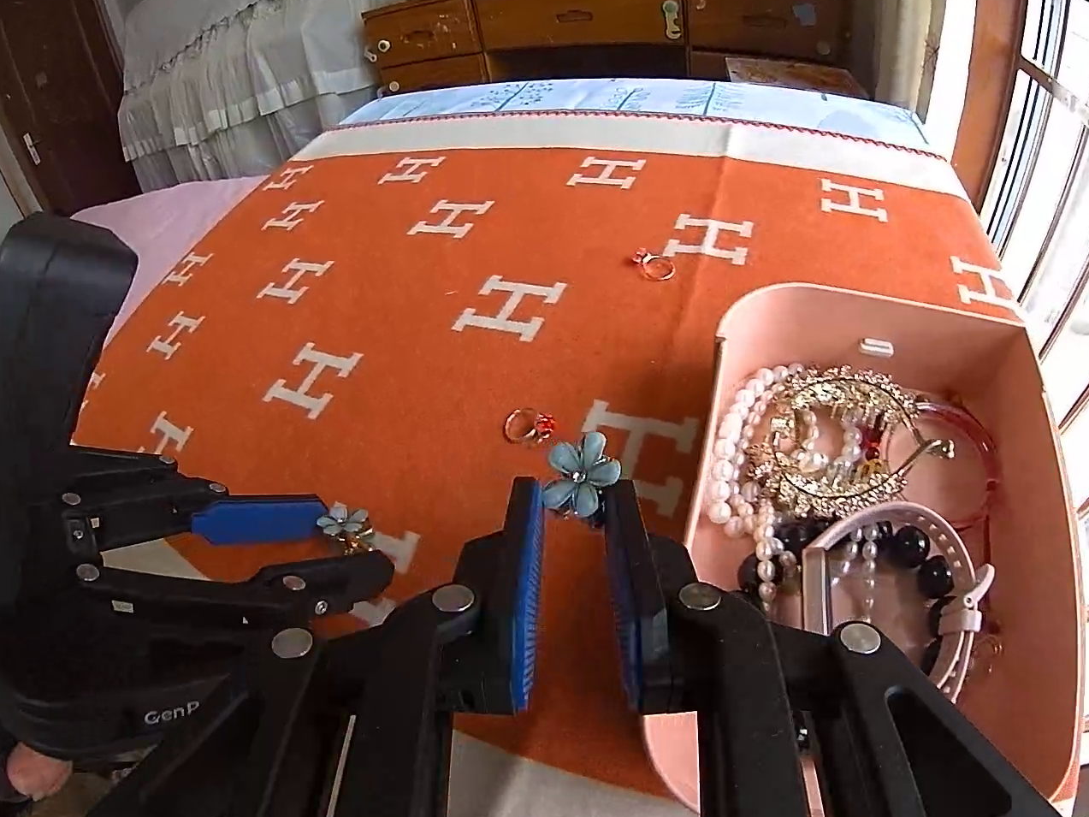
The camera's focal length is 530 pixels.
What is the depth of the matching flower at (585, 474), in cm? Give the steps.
True size ≈ 1.4 cm
Edge pixels: (559, 472), (619, 478)
Apparent size = √((619 − 559)² + (478 − 472)²) = 60 px
Depth = focal length × true size / apparent size = 530 × 1.4 / 60 = 12.4 cm
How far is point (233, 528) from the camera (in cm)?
15.7
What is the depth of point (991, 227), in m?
0.692
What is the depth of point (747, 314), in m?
0.183
